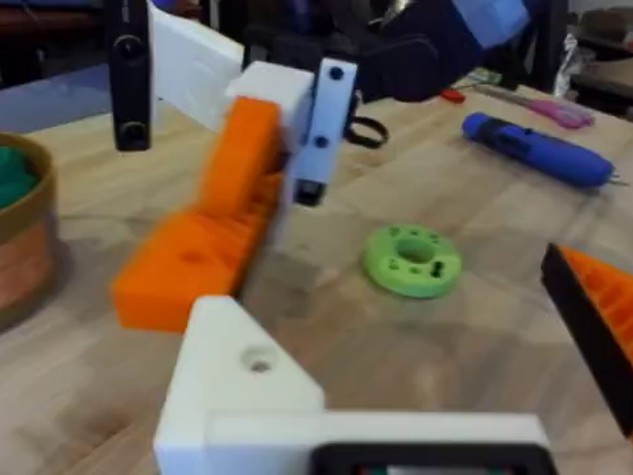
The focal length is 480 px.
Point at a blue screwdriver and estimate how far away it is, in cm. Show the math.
Location: (536, 148)
Edge pixels: (463, 124), (613, 180)
Apparent size = √((613 − 463)² + (180 − 124)²) = 160 px
Actual size ≈ 20.5 cm
Distance = focal length × actual size ÷ apparent size = 480 × 20.5 ÷ 160 = 61.5 cm
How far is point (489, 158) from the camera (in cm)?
66.3
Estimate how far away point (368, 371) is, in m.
0.35
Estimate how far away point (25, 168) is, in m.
0.36
